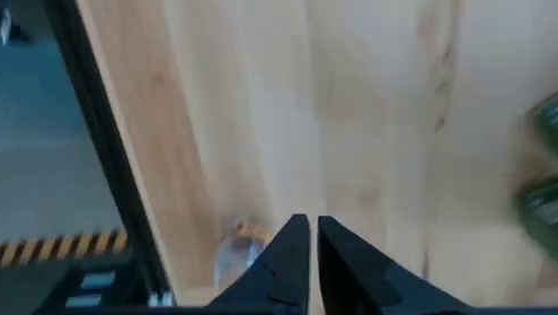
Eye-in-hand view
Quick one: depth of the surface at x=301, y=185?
The depth is 0.275 meters.
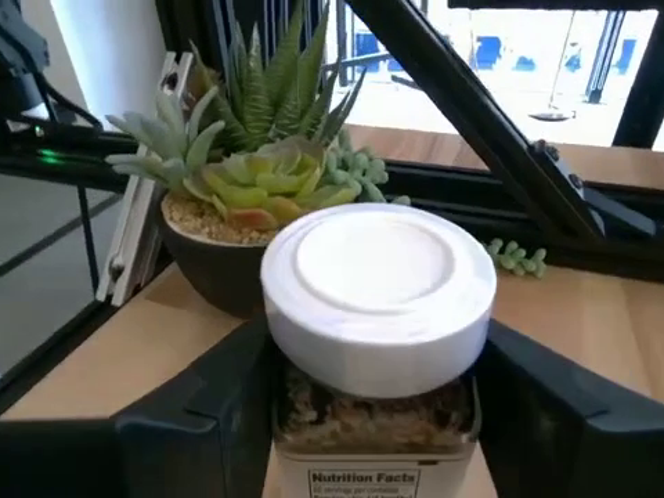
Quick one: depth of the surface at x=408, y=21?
The depth is 0.209 meters.
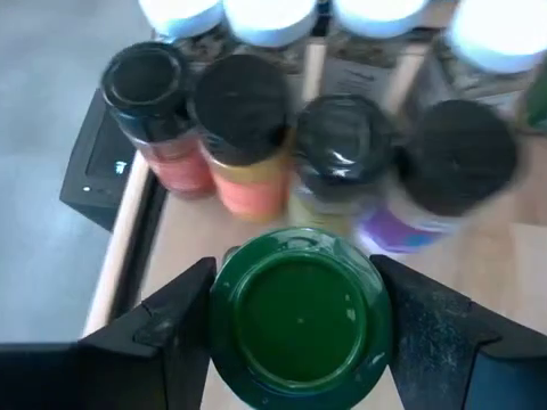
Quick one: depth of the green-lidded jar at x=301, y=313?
The depth is 0.081 meters.
